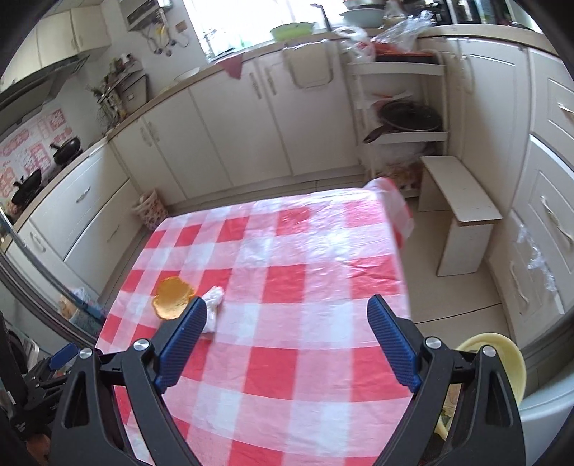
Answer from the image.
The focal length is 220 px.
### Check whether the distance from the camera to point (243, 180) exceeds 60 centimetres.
yes

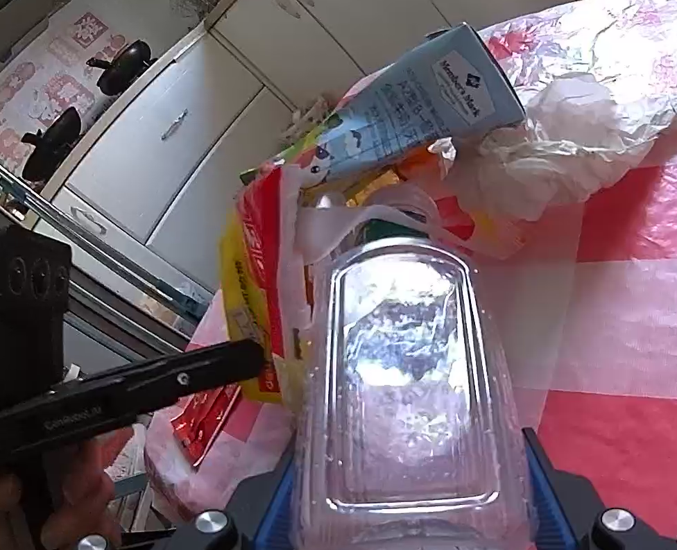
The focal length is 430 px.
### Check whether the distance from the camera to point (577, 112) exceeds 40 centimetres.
no

